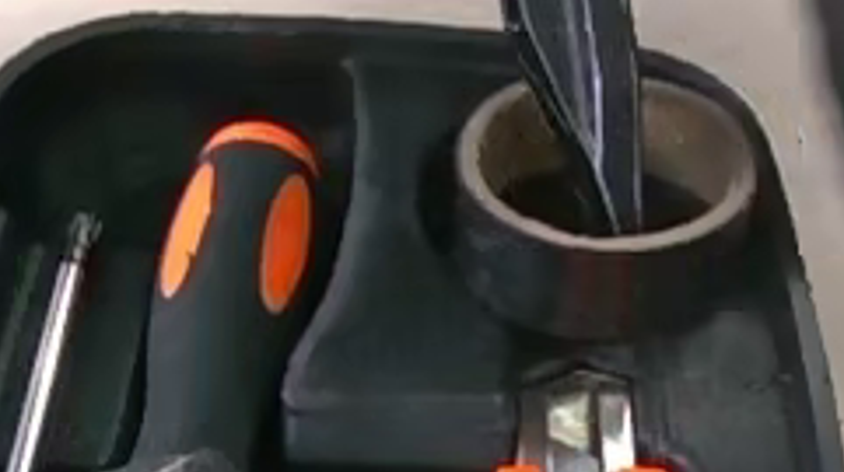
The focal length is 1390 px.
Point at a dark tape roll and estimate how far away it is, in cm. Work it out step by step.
Position in the image: (625, 249)
Edge pixels: (458, 214), (756, 206)
Apparent size = √((756 - 458)² + (214 - 206)²) = 298 px
Real size ≈ 4.6 cm
Distance from the camera = focal length × real size / apparent size = 1390 × 4.6 / 298 = 21.5 cm
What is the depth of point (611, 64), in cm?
21.5
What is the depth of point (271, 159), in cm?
23.0
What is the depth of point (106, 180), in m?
0.24
